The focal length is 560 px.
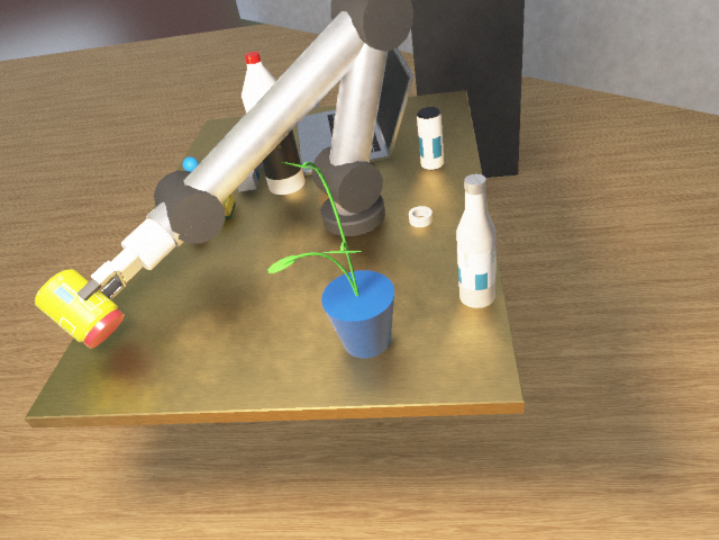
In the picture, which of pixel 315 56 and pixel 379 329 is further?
pixel 315 56

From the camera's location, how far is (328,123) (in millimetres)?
1529

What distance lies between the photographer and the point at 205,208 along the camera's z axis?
101.4 cm

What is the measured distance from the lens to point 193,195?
990 millimetres

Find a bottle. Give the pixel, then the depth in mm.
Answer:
(476,246), 848 mm

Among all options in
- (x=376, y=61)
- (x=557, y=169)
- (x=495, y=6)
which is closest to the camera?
(x=376, y=61)

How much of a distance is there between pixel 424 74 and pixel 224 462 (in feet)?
5.851

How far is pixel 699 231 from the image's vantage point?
7.411 feet

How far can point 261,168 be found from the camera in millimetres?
1409

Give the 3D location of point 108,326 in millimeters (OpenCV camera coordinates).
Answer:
(-424, 96, 942)

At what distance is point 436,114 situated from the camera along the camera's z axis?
3.940ft

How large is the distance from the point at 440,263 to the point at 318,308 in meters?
0.241

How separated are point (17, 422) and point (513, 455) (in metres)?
1.748

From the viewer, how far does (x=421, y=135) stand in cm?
123.3

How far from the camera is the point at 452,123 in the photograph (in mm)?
1445

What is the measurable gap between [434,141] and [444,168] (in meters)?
0.077

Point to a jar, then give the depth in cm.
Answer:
(79, 312), 91.7 cm

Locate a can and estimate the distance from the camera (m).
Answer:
(430, 137), 1.227 m

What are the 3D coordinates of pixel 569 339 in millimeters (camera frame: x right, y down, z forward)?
(730, 241, 1941)
